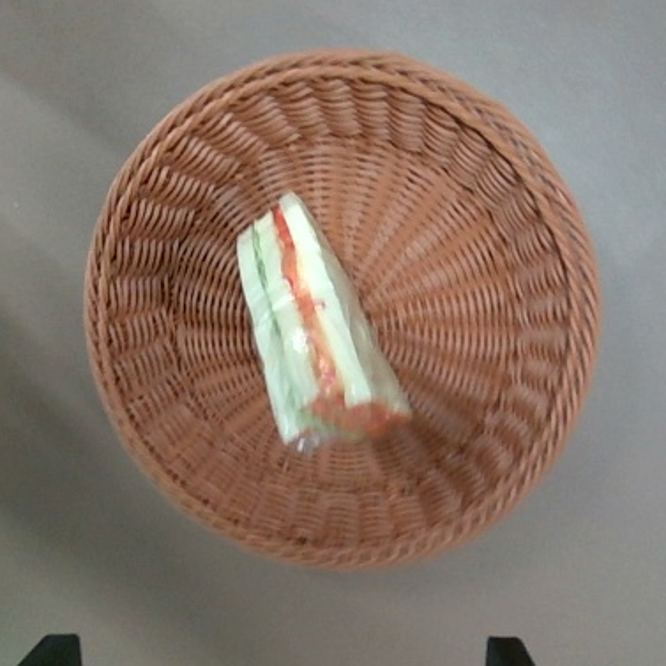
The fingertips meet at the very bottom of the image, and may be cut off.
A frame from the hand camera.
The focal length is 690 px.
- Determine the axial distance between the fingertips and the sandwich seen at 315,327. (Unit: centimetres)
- 19 centimetres
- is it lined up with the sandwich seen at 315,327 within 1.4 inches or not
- No
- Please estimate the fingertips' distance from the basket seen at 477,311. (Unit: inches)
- 12 inches
